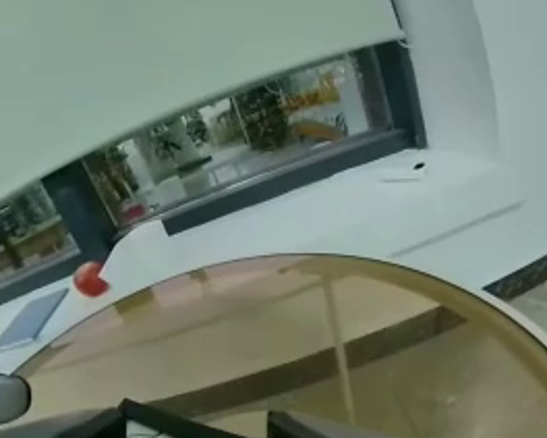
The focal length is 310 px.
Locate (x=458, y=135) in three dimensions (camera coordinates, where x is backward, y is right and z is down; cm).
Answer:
(-69.9, 42.4, -19.3)

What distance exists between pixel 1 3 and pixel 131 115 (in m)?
0.41

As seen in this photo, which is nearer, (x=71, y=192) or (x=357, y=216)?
(x=357, y=216)

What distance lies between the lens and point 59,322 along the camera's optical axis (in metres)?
0.54

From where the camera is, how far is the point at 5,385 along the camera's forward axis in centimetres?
10.3

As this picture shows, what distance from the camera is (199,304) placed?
15.77 inches

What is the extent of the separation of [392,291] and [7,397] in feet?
1.05

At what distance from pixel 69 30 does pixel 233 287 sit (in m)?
0.62

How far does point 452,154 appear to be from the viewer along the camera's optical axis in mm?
734

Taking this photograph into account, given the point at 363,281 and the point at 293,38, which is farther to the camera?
the point at 293,38

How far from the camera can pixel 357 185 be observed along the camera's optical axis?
0.74m

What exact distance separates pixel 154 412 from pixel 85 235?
652mm

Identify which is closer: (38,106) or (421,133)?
(38,106)

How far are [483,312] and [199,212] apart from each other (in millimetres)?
683

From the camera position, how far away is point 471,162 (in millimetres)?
659

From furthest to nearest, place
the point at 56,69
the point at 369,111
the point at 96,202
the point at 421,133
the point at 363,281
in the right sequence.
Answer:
the point at 369,111 → the point at 421,133 → the point at 96,202 → the point at 56,69 → the point at 363,281

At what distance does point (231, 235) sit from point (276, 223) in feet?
0.34

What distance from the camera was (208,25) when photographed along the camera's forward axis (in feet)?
1.94

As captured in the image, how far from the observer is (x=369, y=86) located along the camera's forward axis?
924 millimetres

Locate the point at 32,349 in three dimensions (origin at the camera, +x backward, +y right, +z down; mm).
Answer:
(-479, -484, 260)

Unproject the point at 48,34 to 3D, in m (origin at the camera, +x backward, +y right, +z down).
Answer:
(-0.513, -0.441, -0.410)

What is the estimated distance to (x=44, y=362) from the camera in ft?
1.07

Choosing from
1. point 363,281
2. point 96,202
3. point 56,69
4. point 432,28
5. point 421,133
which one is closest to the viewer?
point 363,281
